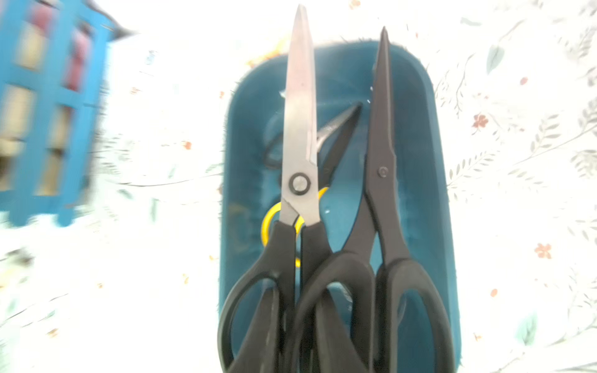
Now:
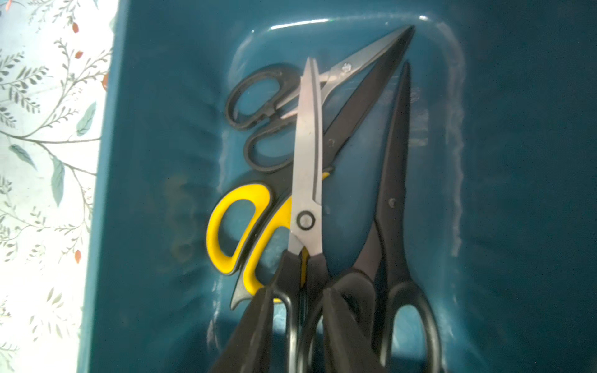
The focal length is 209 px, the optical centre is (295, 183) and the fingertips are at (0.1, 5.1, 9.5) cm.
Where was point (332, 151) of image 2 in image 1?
[327, 175]
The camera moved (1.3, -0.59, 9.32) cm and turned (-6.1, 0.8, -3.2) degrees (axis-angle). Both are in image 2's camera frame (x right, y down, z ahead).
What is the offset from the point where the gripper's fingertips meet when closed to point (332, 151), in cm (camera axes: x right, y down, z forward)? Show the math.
In image 1: (327, 175)
Lens distortion: small, but non-square pixels can throw off triangulation
Estimated depth ≈ 12.3 cm
Right of the camera = (x − centre x) × depth ÷ focal length = (332 − 295) × 12.3 ÷ 209 = 2.2 cm
Down from the camera = (y − centre y) × depth ÷ focal length = (151 − 183) × 12.3 ÷ 209 = -1.9 cm
From the fingertips = (right, down, depth) − fingertips = (2.2, -1.9, 12.3) − (0.1, 5.1, 9.5) = (2.1, -7.0, 2.8) cm
Between the fingers? no
